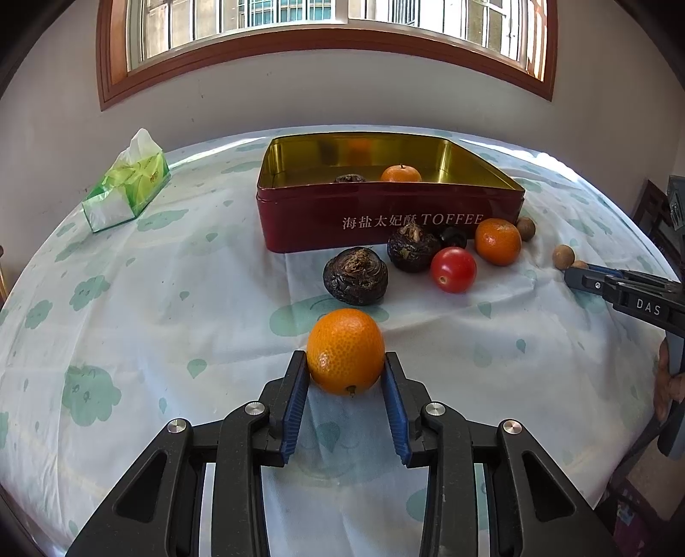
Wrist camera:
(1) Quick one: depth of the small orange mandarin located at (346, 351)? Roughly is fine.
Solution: 10 cm
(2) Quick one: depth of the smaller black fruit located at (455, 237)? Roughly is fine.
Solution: 18 cm
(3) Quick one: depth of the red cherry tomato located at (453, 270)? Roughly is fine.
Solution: 15 cm
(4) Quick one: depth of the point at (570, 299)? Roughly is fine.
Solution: 16 cm
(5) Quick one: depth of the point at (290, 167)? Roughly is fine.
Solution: 31 cm
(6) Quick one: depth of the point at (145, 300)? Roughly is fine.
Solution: 15 cm
